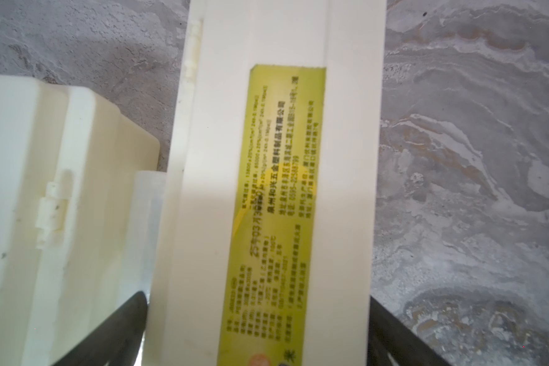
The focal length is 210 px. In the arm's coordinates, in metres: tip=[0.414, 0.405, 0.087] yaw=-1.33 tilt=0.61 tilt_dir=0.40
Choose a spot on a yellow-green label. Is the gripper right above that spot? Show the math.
Yellow-green label: pixel (262, 331)
Spot straight below the gripper: (252, 303)
Offset right in the image: about 0.006 m
Offset up in the image: about -0.002 m
Image right, in the arm's axes = (cos(yaw), sin(yaw)) = (cos(-1.33), sin(-1.33)) = (0.238, -0.971)
Image up, in the arm's axes = (-sin(yaw), cos(yaw)) = (0.971, 0.238)
Move = offset right * image right + offset up * image up = 0.006 * (0.238, -0.971) + (-0.002) * (0.971, 0.238) = (-0.001, -0.006) m
Goal = tip + move = (0.414, 0.405) + (-0.001, -0.006) = (0.413, 0.399) m
Length of the move = sqrt((-0.001)^2 + (-0.006)^2) = 0.006 m
Lined up (within 0.02 m)? 0.006 < 0.02, so yes
